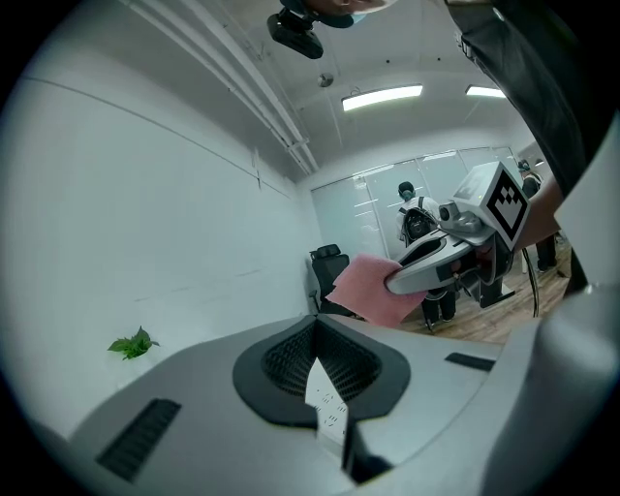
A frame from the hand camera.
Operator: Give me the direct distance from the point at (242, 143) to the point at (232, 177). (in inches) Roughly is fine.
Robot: Approx. 26 in
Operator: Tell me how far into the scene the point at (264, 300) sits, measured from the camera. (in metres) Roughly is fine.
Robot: Approx. 1.27 m
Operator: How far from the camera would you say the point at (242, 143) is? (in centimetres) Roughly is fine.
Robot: Approx. 150 cm
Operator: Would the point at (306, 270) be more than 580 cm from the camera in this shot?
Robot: Nope
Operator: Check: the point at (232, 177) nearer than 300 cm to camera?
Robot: Yep
